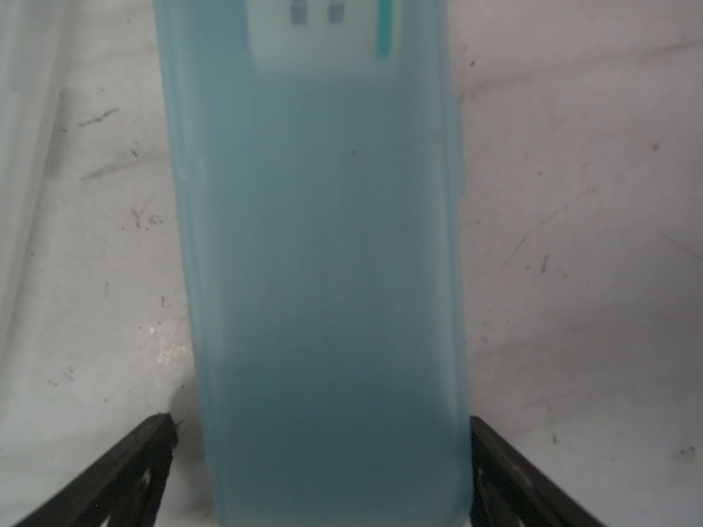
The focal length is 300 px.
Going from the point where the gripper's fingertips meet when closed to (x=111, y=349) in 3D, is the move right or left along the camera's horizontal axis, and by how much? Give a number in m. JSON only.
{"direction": "left", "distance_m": 0.067}

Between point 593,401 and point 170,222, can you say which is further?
point 593,401

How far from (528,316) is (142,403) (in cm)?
13.0

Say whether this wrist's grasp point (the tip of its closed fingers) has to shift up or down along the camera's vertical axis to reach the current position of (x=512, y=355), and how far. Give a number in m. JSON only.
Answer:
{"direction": "up", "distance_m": 0.023}

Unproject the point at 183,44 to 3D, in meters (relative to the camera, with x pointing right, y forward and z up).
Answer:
(-0.051, 0.083, 0.062)

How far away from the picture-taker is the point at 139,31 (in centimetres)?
8.3

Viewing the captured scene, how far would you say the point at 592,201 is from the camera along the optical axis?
10.4 cm

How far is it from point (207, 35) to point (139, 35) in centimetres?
2.2

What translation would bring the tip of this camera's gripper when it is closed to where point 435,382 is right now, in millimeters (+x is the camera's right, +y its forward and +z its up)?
(37, 5, 15)

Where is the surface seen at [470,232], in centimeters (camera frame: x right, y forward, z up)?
(3.7, 10.0, 0.9)

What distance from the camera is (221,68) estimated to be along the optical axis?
0.278 ft

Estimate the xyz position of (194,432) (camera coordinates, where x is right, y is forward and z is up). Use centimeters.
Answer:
(-5.2, 9.2, -5.3)

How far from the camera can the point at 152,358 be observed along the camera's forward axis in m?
0.089

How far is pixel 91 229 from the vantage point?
84mm

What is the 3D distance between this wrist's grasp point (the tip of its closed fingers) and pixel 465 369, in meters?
0.052

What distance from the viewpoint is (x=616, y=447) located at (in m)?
0.111

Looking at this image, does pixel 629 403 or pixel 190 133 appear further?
pixel 629 403

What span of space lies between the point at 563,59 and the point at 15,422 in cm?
20.7

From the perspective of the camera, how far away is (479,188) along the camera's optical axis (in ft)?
0.327

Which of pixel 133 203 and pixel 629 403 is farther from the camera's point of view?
pixel 629 403

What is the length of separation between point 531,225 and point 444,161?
0.034m

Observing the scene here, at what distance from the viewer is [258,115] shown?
8.7 cm

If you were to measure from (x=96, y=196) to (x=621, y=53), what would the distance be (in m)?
0.169

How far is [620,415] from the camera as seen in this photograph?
0.110 metres
